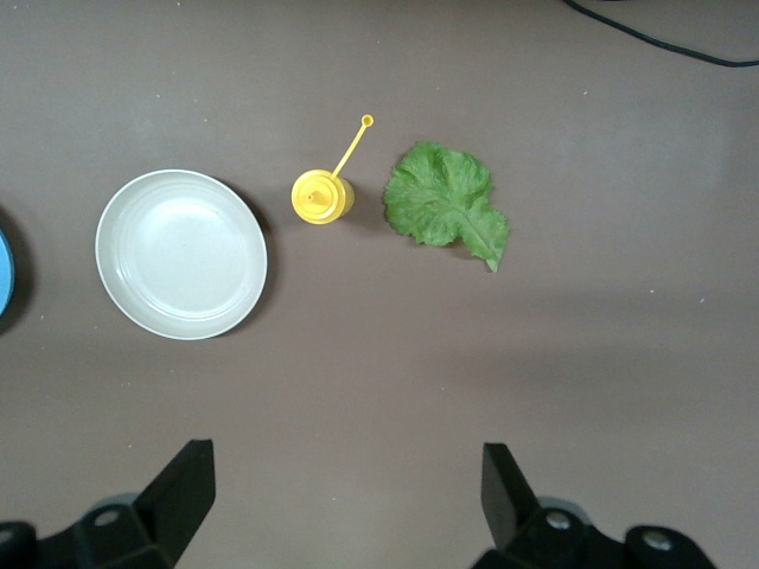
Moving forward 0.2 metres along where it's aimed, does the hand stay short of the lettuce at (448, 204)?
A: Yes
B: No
A

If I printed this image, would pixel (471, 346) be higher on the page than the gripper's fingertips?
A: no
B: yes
B

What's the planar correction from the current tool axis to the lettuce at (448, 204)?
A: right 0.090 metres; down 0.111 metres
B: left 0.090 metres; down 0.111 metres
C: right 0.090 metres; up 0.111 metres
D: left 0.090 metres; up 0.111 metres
C

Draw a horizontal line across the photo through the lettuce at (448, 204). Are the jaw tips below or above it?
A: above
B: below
B

